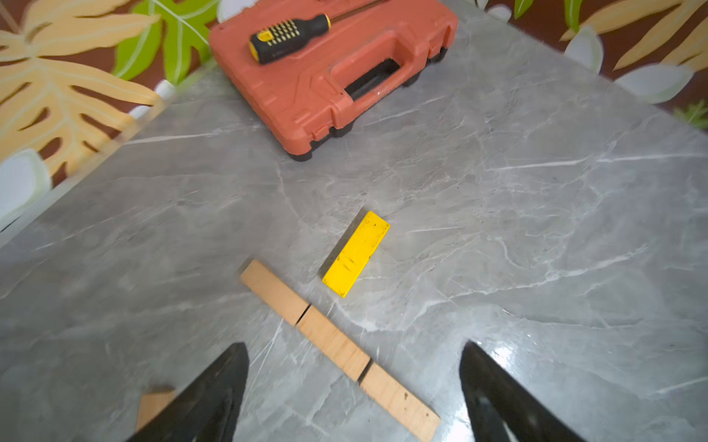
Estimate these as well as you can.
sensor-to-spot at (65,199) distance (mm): 298
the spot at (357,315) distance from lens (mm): 265
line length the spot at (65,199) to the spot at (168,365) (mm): 231
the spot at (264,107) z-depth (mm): 273
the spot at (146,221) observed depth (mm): 291
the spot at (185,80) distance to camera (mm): 368
